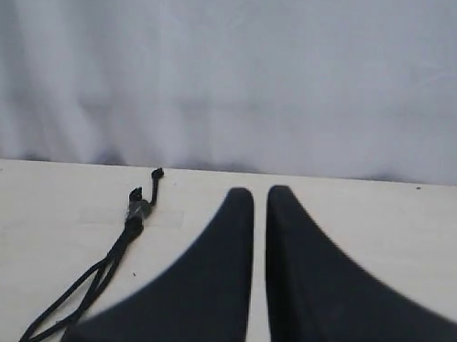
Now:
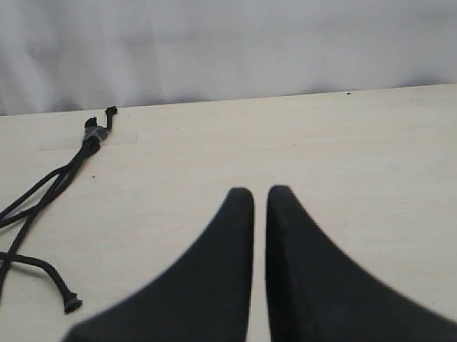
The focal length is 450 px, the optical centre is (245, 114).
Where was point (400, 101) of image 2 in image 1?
out of view
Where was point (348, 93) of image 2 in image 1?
[418, 187]
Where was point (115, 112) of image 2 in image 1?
[162, 175]
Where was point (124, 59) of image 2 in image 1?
[176, 121]
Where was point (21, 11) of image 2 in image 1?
[75, 63]
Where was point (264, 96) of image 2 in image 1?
[321, 174]
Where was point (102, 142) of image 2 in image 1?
[145, 221]
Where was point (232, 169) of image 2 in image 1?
hidden
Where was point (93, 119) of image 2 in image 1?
[139, 190]
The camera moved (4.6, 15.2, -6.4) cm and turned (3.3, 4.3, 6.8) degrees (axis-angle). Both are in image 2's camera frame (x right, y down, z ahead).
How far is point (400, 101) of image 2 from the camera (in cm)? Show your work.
Same point in image 1: out of view, so can't triangulate
Estimated depth ≈ 70.2 cm
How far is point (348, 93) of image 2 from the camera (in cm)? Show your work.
Same point in image 1: (418, 187)
Lens distortion: small
With the camera's turn undone = (418, 187) rotated by (-3.3, -4.3, -6.8) degrees = (391, 193)
Disparity in y = 193 - 93 = 100 px
Pixels from centre = 193 - 114 = 79 px
Depth = (focal length × move down - pixels from centre × move ahead) / disparity = (450 × 15.2 - 79 × (-6.4)) / 100 = (6840 - (-505.6)) / 100 = 7345.6 / 100 = 73.5 cm
